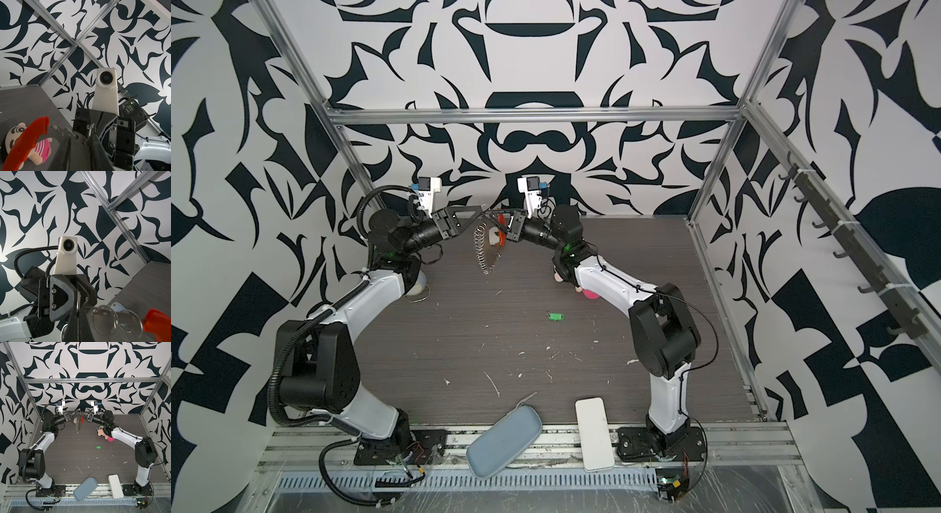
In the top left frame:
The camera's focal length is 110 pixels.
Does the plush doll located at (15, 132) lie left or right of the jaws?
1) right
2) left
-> 2
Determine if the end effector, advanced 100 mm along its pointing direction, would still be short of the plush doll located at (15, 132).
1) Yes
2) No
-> 1
